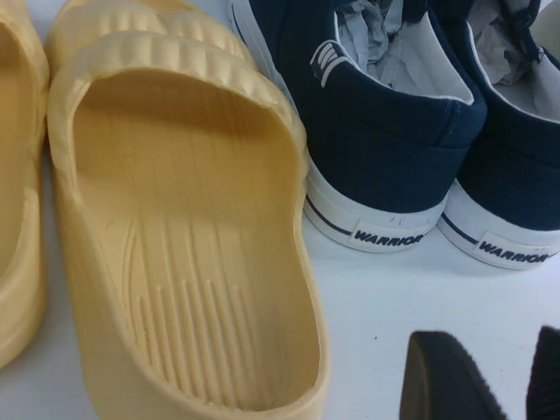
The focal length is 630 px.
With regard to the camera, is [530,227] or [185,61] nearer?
[185,61]

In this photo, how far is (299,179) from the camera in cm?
24.3

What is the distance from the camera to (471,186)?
0.285 meters

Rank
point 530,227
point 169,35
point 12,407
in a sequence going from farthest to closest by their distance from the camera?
point 530,227
point 169,35
point 12,407

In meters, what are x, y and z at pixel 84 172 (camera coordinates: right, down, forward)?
(-0.075, -0.014, 0.239)

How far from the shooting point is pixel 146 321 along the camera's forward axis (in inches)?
8.30

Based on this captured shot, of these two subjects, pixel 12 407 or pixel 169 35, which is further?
pixel 169 35

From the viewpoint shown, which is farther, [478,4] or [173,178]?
[478,4]

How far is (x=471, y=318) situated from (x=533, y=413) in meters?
0.162

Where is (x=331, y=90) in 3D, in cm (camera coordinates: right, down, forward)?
(2.1, -4.9, 25.8)

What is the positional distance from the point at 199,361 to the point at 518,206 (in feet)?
0.512

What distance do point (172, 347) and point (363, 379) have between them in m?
0.074

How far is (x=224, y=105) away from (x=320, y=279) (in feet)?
0.271

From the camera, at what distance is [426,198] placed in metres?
0.268

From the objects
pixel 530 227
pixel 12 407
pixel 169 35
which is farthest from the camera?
pixel 530 227

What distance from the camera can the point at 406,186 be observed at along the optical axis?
26.0 centimetres

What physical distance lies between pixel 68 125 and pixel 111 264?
1.97 inches

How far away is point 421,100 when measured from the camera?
0.237 m

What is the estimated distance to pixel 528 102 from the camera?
0.329m

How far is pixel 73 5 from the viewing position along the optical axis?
0.292 m

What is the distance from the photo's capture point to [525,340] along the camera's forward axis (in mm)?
272

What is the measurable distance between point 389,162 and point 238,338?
0.305 feet

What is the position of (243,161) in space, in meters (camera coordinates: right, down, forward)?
(-0.015, -0.020, 0.260)
